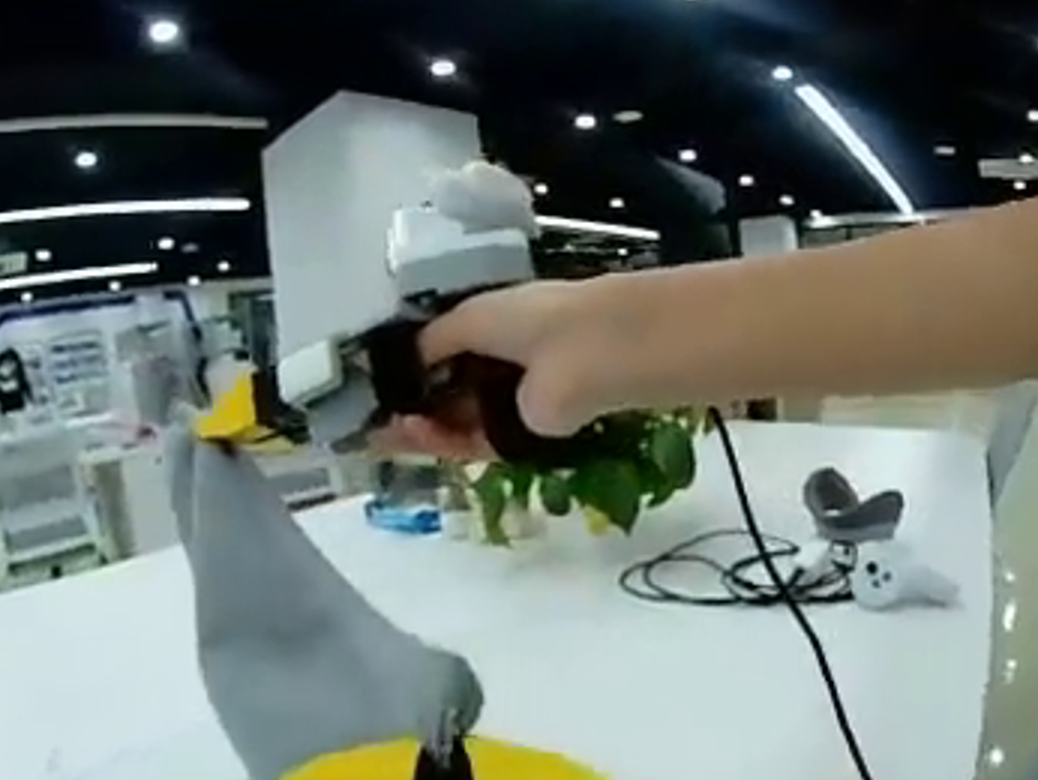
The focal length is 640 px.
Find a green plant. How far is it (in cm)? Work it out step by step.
Pixel: (646, 448)
Edge pixels: (481, 512), (695, 451)
Size in the image = √((695 - 481)² + (512 - 451)²) = 223 px
Real size ≈ 29.6 cm
Depth = focal length · real size / size in the image = 640 · 29.6 / 223 = 85.0 cm
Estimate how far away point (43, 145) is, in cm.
334.6
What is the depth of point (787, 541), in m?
0.838
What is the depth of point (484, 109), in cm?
402.2
